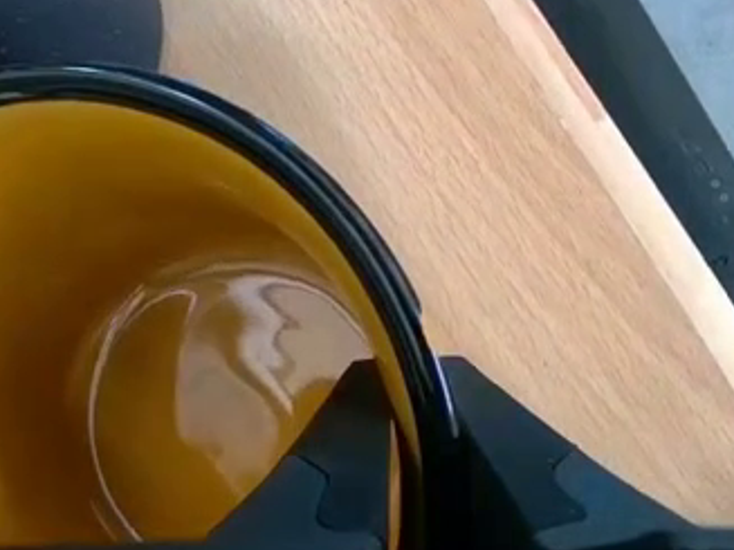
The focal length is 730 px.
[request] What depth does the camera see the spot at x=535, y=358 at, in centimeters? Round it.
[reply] 18 cm.
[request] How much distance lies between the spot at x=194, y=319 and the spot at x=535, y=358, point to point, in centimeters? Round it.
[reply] 9 cm.
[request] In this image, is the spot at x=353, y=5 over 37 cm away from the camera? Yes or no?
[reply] No.
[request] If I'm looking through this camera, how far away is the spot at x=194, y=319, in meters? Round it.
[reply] 0.14 m.
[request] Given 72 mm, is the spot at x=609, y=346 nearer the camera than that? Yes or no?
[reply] No.
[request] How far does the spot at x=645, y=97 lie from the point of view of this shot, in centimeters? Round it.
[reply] 62 cm.
